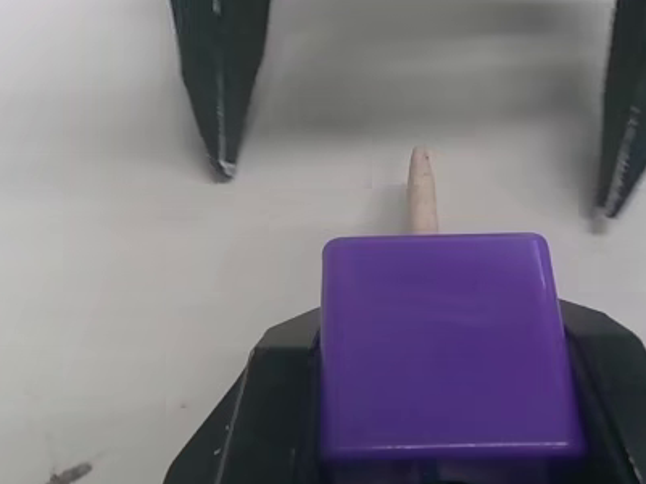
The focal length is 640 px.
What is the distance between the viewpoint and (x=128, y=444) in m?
0.094

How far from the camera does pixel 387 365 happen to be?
7.1 cm

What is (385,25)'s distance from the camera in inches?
6.02

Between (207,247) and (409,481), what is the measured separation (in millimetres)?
61

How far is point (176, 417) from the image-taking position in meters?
0.096

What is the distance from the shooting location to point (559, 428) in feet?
0.212

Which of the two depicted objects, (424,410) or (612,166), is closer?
(424,410)

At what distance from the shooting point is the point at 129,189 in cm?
12.5

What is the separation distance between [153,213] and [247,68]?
33mm

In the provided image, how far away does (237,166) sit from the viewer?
4.95 inches

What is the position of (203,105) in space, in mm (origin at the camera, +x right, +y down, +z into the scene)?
(-22, -25, 120)

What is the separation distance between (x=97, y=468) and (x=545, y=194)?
0.091 m

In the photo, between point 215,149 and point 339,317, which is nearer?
point 339,317

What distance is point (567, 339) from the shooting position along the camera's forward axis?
0.075m

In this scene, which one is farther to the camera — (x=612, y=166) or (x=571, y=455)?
(x=612, y=166)

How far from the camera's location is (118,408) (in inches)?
3.86

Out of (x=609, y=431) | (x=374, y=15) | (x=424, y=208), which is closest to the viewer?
(x=609, y=431)

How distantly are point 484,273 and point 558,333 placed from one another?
0.011m

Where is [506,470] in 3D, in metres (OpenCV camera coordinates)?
(0.020, 0.025, 0.066)

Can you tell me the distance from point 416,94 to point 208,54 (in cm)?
4.6

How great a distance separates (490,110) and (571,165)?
0.021m

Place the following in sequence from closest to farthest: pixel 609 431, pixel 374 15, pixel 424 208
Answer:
pixel 609 431 < pixel 424 208 < pixel 374 15

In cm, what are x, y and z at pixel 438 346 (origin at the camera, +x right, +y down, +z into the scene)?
(1.3, 1.2, 7.1)
